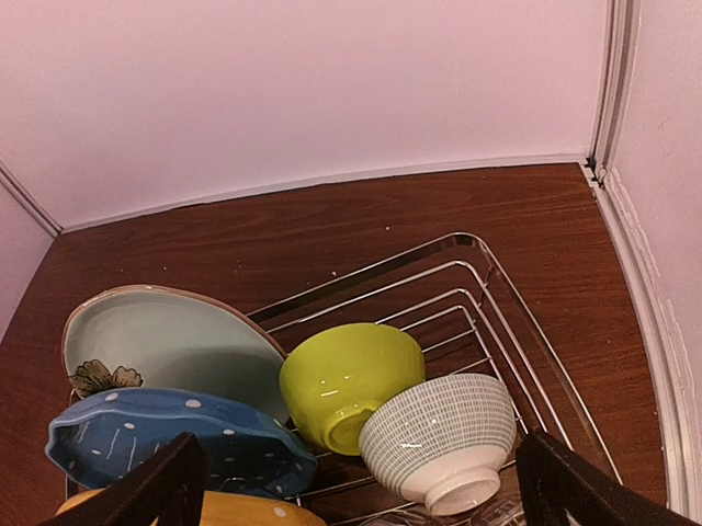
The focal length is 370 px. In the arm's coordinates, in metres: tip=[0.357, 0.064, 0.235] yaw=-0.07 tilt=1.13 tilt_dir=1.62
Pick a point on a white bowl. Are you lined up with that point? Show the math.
White bowl: at (437, 443)
Where the gripper would land if lowered vertically: (417, 491)
Error right in the image ≈ 0.015 m
Error up in the image ≈ 0.026 m
Image right, in the arm's axes = (cos(yaw), sin(yaw)) = (cos(-0.07), sin(-0.07)) = (0.998, -0.070)
Image up, in the arm's axes = (-sin(yaw), cos(yaw)) = (0.070, 0.998)
Move = error right × image right + error up × image up = 0.015 × (0.998, -0.070) + 0.026 × (0.070, 0.998) = (0.017, 0.025) m
Goal = tip + move = (0.357, 0.064) + (0.017, 0.025) = (0.374, 0.089) m
Distance to move = √(0.017² + 0.025²) = 0.030 m
Lined up (within 0.02 m)? 0.030 ≥ 0.02, so no
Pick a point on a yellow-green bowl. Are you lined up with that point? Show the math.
Yellow-green bowl: at (344, 372)
Where the gripper would land if lowered vertically: (417, 491)
Error right in the image ≈ -0.037 m
Error up in the image ≈ 0.076 m
Image right, in the arm's axes = (cos(yaw), sin(yaw)) = (cos(-0.07), sin(-0.07)) = (0.998, -0.070)
Image up, in the arm's axes = (-sin(yaw), cos(yaw)) = (0.070, 0.998)
Move = error right × image right + error up × image up = -0.037 × (0.998, -0.070) + 0.076 × (0.070, 0.998) = (-0.032, 0.078) m
Goal = tip + move = (0.357, 0.064) + (-0.032, 0.078) = (0.325, 0.142) m
Distance to move = √((-0.032)² + 0.078²) = 0.084 m
Lined up (within 0.02 m)? 0.084 ≥ 0.02, so no
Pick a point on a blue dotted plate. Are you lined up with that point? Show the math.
Blue dotted plate: at (115, 427)
Where the gripper would land if lowered vertically: (417, 491)
Error right in the image ≈ -0.172 m
Error up in the image ≈ 0.021 m
Image right, in the arm's axes = (cos(yaw), sin(yaw)) = (cos(-0.07), sin(-0.07)) = (0.998, -0.070)
Image up, in the arm's axes = (-sin(yaw), cos(yaw)) = (0.070, 0.998)
Move = error right × image right + error up × image up = -0.172 × (0.998, -0.070) + 0.021 × (0.070, 0.998) = (-0.170, 0.033) m
Goal = tip + move = (0.357, 0.064) + (-0.170, 0.033) = (0.187, 0.097) m
Distance to move = √((-0.170)² + 0.033²) = 0.173 m
Lined up (within 0.02 m)? 0.173 ≥ 0.02, so no
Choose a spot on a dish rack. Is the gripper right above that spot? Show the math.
Dish rack: at (444, 290)
Where the gripper would land if lowered vertically: (417, 491)
Error right in the image ≈ 0.035 m
Error up in the image ≈ 0.201 m
Image right, in the arm's axes = (cos(yaw), sin(yaw)) = (cos(-0.07), sin(-0.07)) = (0.998, -0.070)
Image up, in the arm's axes = (-sin(yaw), cos(yaw)) = (0.070, 0.998)
Move = error right × image right + error up × image up = 0.035 × (0.998, -0.070) + 0.201 × (0.070, 0.998) = (0.049, 0.198) m
Goal = tip + move = (0.357, 0.064) + (0.049, 0.198) = (0.406, 0.262) m
Distance to move = √(0.049² + 0.198²) = 0.204 m
Lined up (within 0.02 m)? 0.204 ≥ 0.02, so no
